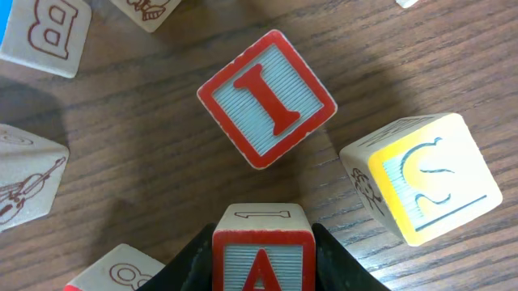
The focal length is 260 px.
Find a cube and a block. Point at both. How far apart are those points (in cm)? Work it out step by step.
Cube: pixel (263, 238), depth: about 7.5 cm
Block: pixel (265, 97), depth: about 7.3 cm
Offset across the image: about 4.0 cm
Depth offset = 7.5 - 7.3 = 0.2 cm
Total distance = sqrt(offset across the image^2 + depth offset^2) = sqrt(4.0^2 + 0.2^2) = 4.0 cm
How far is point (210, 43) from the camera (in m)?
0.105
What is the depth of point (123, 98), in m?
0.106
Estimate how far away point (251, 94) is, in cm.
7.4
